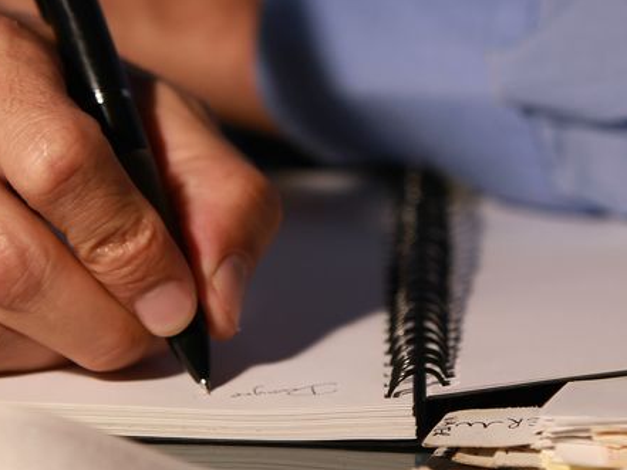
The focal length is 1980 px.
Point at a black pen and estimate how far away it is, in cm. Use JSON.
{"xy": [83, 40], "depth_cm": 45.4}
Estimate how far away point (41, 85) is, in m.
0.43
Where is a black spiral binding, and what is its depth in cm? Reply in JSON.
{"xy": [420, 287], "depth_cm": 50.0}
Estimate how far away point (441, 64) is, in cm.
57.4
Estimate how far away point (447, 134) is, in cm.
57.7
